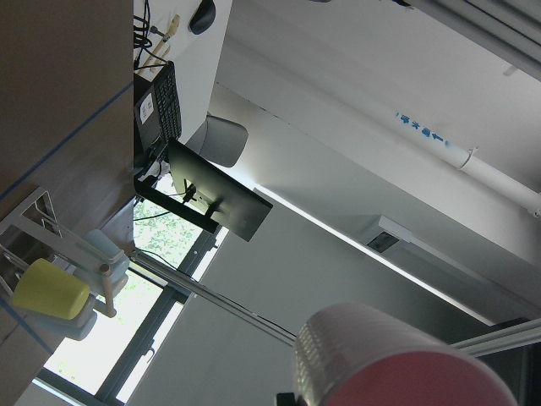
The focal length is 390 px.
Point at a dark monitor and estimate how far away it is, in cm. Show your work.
Pixel: (226, 202)
Edges: (170, 165), (260, 225)
Size in pixels = sqrt((260 - 170)^2 + (225 - 165)^2) = 108 px
Physical size: about 31.3 cm
Distance from the camera = focal length * physical size / size in pixels = 390 * 31.3 / 108 = 113.0 cm
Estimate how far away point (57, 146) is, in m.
0.615
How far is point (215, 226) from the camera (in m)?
1.216
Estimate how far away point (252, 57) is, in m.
2.481
